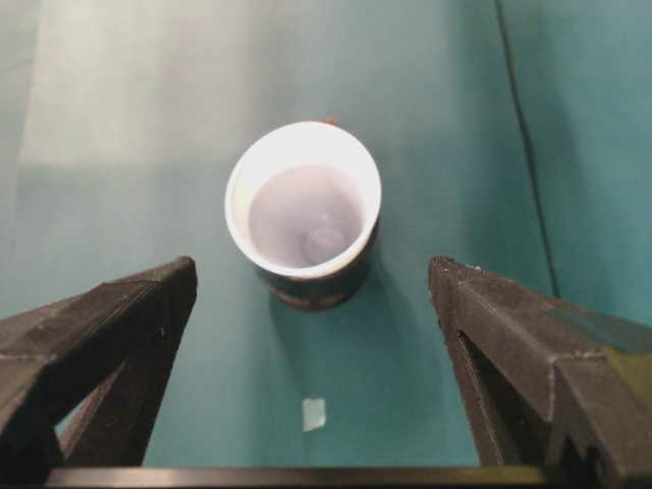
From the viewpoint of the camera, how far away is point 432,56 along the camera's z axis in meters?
0.45

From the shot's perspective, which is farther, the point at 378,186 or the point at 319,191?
the point at 319,191

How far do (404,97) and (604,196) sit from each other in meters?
0.15

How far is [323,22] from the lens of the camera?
46.2 centimetres

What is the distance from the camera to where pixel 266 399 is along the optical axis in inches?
14.17

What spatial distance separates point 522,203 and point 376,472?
371 mm

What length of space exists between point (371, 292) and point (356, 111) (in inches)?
5.17

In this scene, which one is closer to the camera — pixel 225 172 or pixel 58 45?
pixel 225 172

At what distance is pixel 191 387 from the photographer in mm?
362

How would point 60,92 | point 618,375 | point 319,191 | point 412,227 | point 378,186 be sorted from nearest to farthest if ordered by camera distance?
point 618,375, point 378,186, point 319,191, point 412,227, point 60,92

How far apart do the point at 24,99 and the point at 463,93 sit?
0.30m

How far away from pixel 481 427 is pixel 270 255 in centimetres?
24.2

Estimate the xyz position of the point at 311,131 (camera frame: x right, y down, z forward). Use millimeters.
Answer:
(-14, -73, 327)

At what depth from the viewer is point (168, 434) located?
353 mm

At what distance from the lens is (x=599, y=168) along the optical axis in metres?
0.42

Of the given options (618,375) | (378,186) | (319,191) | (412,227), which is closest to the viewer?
(618,375)

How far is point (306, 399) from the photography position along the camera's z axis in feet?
1.18

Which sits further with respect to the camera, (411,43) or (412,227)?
(411,43)

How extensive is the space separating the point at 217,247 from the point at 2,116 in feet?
0.60

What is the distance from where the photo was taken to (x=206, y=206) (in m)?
0.41

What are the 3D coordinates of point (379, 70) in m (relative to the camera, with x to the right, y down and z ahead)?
(0.028, -0.143, 0.446)

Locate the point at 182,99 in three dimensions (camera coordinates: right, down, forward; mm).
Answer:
(-107, -121, 437)

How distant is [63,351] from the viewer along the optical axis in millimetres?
71
